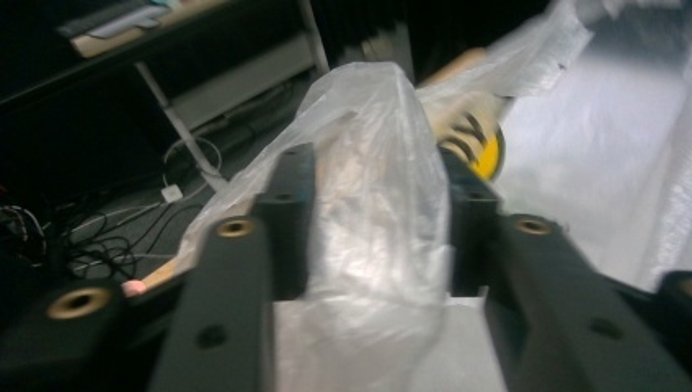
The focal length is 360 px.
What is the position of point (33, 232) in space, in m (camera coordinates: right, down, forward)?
(-1.208, 0.139, 1.356)

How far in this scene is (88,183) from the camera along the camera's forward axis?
1523 millimetres

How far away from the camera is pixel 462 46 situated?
4.474 ft

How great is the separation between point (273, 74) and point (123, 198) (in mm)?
905

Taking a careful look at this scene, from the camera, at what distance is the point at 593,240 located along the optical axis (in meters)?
0.298

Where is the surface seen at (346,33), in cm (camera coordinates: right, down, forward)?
(0.1, -98.5, 213.3)

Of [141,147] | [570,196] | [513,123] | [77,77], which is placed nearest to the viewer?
[570,196]

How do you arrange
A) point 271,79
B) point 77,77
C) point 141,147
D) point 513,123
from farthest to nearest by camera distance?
1. point 271,79
2. point 141,147
3. point 77,77
4. point 513,123

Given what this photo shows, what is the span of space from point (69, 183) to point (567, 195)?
181.5cm

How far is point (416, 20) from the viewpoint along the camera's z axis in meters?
1.307

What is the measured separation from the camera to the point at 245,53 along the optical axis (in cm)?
155.5

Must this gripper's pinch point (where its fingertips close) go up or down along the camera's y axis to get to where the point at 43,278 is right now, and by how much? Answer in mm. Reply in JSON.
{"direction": "down", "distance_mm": 291}

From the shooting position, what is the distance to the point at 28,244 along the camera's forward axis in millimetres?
1325

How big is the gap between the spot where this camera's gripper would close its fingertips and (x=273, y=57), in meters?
1.680

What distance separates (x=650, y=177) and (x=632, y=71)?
0.201 m

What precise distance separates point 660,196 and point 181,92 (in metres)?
1.545

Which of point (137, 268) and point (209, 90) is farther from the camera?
point (209, 90)

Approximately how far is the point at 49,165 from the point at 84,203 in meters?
0.216

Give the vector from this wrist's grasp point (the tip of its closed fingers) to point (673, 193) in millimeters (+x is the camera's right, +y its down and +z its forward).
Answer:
(287, 2, 207)

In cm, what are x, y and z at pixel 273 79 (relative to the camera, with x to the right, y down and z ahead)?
(-34.5, -55.4, 166.9)

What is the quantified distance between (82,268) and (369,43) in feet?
6.265

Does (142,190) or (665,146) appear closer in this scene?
(665,146)

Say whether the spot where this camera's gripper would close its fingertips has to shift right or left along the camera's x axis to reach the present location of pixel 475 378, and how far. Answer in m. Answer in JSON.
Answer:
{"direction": "right", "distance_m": 0.084}

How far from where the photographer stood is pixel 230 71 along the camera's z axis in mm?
1540

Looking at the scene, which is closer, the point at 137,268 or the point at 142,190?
the point at 137,268

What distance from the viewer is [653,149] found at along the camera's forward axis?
1.166ft

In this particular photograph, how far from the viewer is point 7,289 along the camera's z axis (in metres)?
1.132
